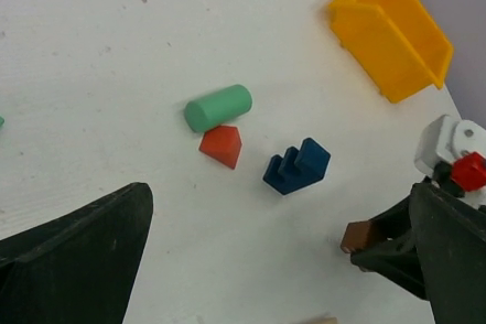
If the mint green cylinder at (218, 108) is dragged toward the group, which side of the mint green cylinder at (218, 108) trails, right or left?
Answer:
left
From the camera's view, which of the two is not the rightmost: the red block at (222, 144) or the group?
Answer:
the red block
